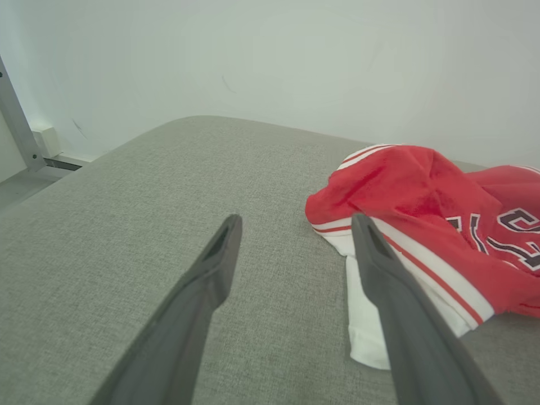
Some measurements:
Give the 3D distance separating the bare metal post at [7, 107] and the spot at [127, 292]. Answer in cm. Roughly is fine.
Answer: The bare metal post at [7, 107] and the spot at [127, 292] sit about 79 cm from each other.
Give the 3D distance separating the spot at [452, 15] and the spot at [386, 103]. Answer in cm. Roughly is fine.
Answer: The spot at [452, 15] and the spot at [386, 103] sit about 19 cm from each other.
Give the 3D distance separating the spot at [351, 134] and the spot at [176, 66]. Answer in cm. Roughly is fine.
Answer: The spot at [351, 134] and the spot at [176, 66] sit about 44 cm from each other.
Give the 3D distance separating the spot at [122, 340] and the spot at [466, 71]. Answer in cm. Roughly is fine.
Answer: The spot at [122, 340] and the spot at [466, 71] sit about 67 cm from each other.
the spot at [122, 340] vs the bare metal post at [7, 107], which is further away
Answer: Checking the spot at [122, 340] against the bare metal post at [7, 107], the farther from the camera turns out to be the bare metal post at [7, 107].
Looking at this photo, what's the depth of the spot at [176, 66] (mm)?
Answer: Seen from the camera, the spot at [176, 66] lies at a depth of 651 mm.
